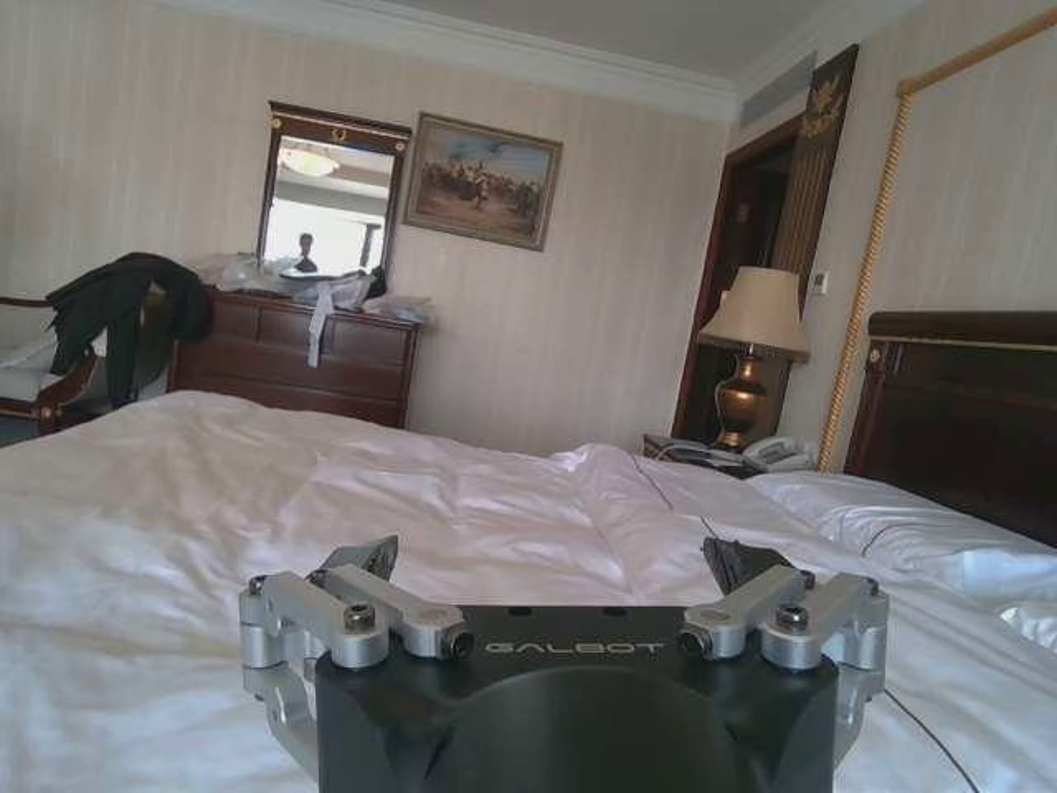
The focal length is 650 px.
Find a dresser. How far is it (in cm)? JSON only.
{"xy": [251, 356], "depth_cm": 317.4}
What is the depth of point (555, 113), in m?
3.649
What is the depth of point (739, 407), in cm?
256.1
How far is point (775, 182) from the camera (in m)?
3.629
